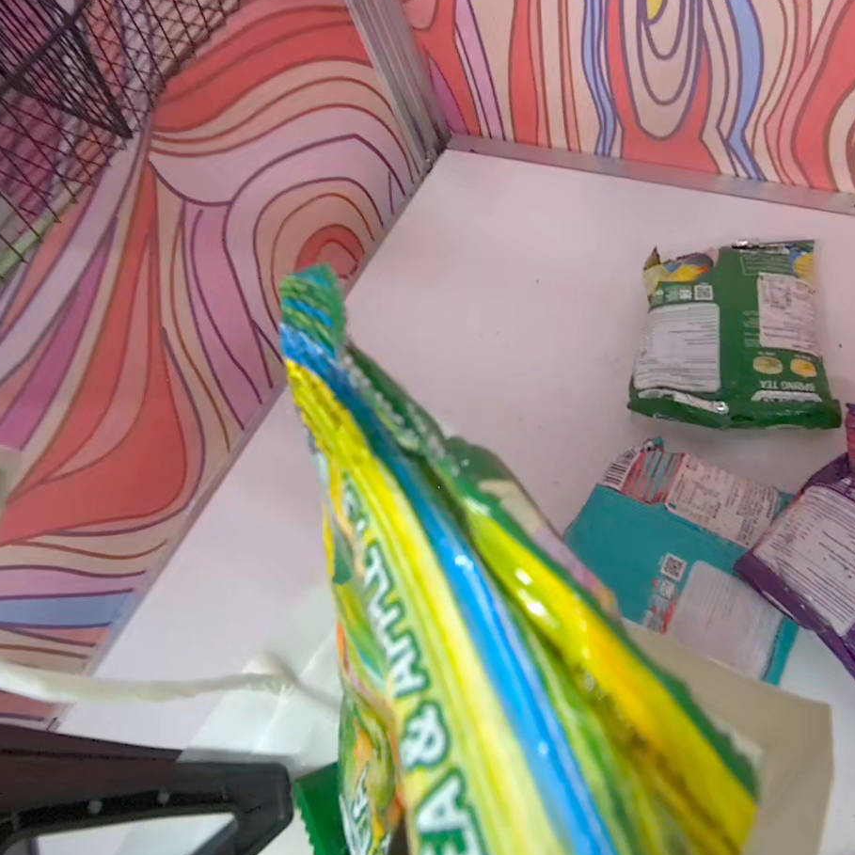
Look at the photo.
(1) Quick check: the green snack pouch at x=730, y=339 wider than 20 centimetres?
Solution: no
